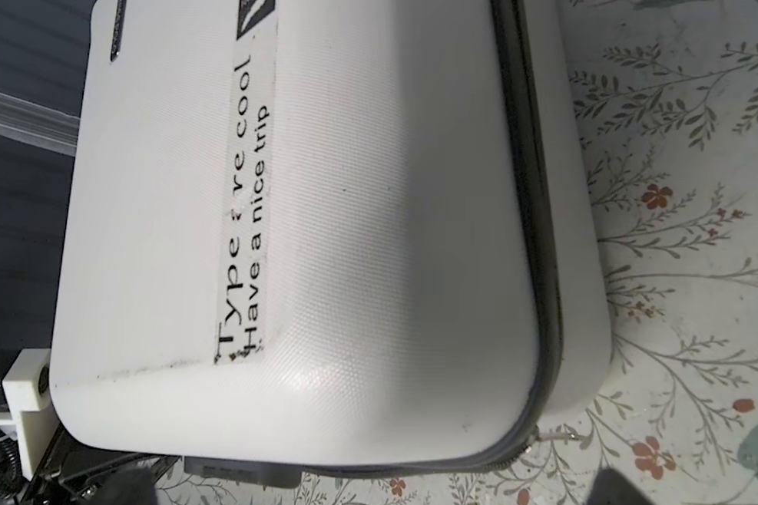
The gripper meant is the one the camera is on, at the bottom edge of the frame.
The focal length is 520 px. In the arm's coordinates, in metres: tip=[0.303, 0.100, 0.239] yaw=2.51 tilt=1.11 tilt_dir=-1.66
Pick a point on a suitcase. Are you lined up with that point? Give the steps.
Suitcase: pixel (332, 296)
Where the gripper would land if lowered straight down: (719, 459)
Offset right in the image ≈ -0.040 m
Offset up in the image ≈ 0.046 m
Image right, in the arm's axes = (cos(yaw), sin(yaw)) = (cos(2.51), sin(2.51)) = (-0.807, 0.590)
Image up, in the arm's axes = (-sin(yaw), cos(yaw)) = (-0.590, -0.807)
Move = offset right * image right + offset up * image up = -0.040 * (-0.807, 0.590) + 0.046 * (-0.590, -0.807) = (0.005, -0.061) m
New position = tip + move = (0.303, 0.100) + (0.005, -0.061) = (0.308, 0.039) m
Length of the move = sqrt(0.005^2 + (-0.061)^2) = 0.061 m
Lined up (within 0.02 m)? 0.061 >= 0.02, so no
